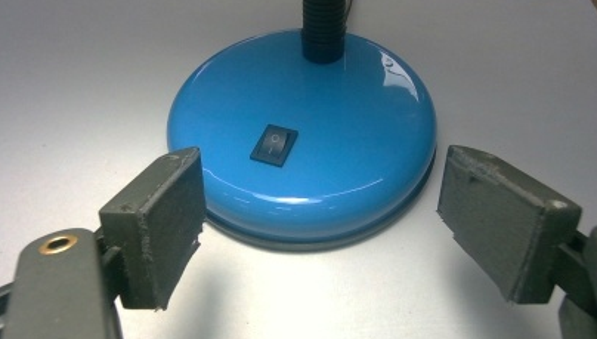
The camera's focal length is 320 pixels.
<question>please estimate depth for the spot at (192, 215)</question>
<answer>about 3.5 inches</answer>
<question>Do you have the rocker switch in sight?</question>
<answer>yes</answer>
